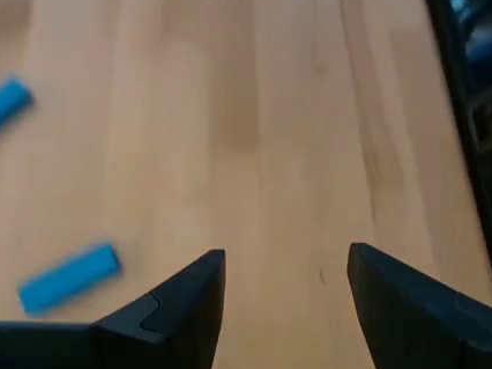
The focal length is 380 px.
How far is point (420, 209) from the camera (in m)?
0.327
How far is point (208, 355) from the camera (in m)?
0.082
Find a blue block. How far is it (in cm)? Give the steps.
Position in the image: (83, 270)
Opposite edges: (22, 303), (115, 254)
Size in pixels = √((115 − 22)² + (303 − 254)²) = 105 px
Actual size ≈ 7.8 cm
Depth = focal length × actual size / size in pixels = 380 × 7.8 / 105 = 28.2 cm
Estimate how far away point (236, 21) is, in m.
0.392
